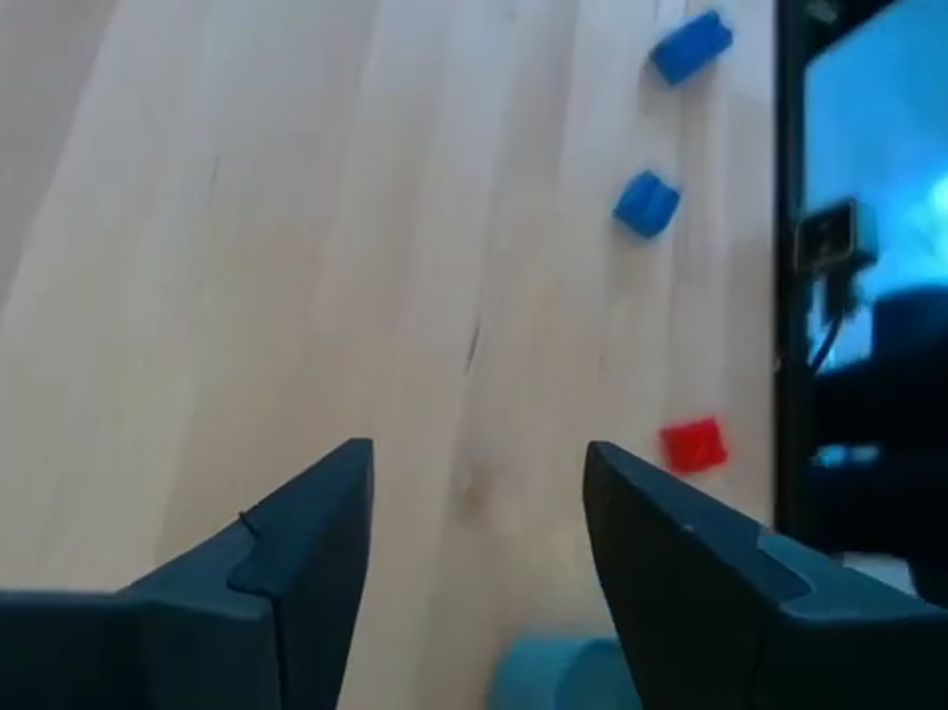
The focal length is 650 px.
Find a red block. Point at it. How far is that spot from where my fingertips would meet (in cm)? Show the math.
Where the fingertips would meet: at (481, 471), depth ≈ 11.0 cm
Red block: at (693, 443), depth ≈ 40.2 cm
Forward = object depth − fingertip depth = 40.2 − 11.0 = 29.2 cm
Right of the fingertips ≈ 16.0 cm
Down from the fingertips ≈ 3.4 cm
Total distance = √(forward² + right² + down²) = √(29.2² + 16.0² + 3.4²) = 33.5 cm
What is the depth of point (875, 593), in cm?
6.0
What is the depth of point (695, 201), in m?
0.472
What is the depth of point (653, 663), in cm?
8.1
